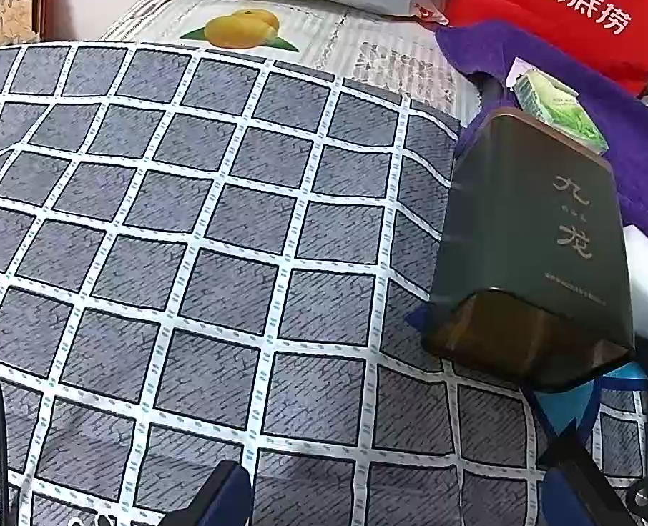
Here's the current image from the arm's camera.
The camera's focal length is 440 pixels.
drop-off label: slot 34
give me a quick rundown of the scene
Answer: A grey and white checked cloth covers most of the view, with a dark green tin on the right. Behind it are a purple cloth, a small green and white packet, something red with white characters and a newspaper-like print with yellow fruit on it. Dark gripper fingers show along the bottom edge.
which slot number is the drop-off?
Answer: Slot 34
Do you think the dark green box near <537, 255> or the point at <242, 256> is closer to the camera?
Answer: the dark green box near <537, 255>
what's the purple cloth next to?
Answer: It's next to the red item with white characters at the top right.
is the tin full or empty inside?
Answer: Can't tell from the photo, since the inside of the tin isn't visible.
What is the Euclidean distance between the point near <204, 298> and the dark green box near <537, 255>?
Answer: 13.3 cm
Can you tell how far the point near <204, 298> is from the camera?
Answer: 18.0 cm
